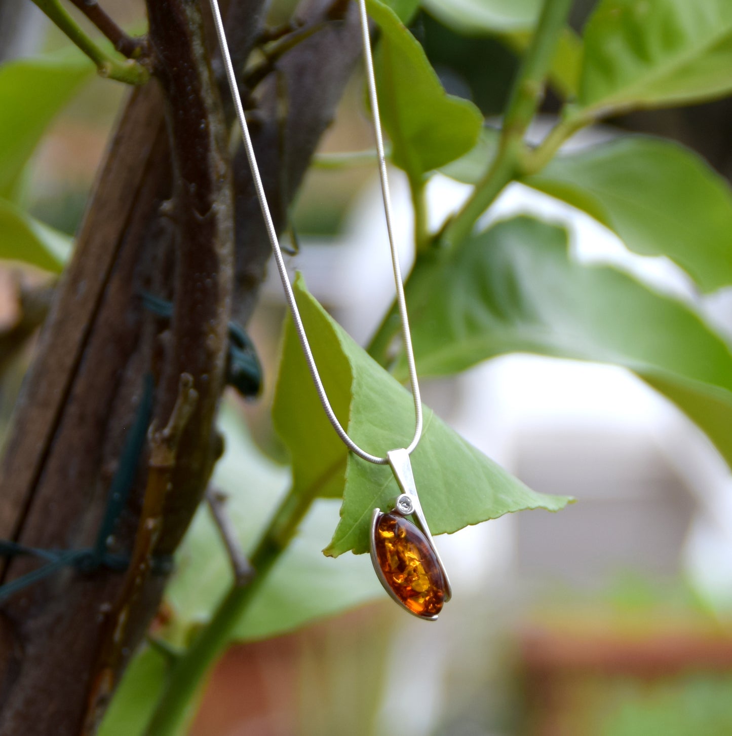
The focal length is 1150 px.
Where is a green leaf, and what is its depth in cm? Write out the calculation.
Pixel: (382, 432)
Endpoints: (284, 355), (483, 520)
Size in the image = sqrt((483 - 284)^2 + (520 - 355)^2) = 259 px
True size: about 5.1 cm
Distance = focal length * true size / size in the image = 1150 * 5.1 / 259 = 22.6 cm
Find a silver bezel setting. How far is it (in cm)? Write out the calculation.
Pixel: (405, 511)
Endpoints: (397, 450), (416, 617)
Size in the image = sqrt((416 - 397)^2 + (617 - 450)^2) = 168 px
True size: about 3.3 cm
Distance = focal length * true size / size in the image = 1150 * 3.3 / 168 = 22.6 cm
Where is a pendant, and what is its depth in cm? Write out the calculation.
Pixel: (408, 549)
Endpoints: (388, 452), (424, 618)
Size in the image = sqrt((424 - 388)^2 + (618 - 452)^2) = 170 px
True size: about 3.5 cm
Distance = focal length * true size / size in the image = 1150 * 3.5 / 170 = 23.7 cm
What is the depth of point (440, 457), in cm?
23.1
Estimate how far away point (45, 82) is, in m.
0.35
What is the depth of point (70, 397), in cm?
29.4
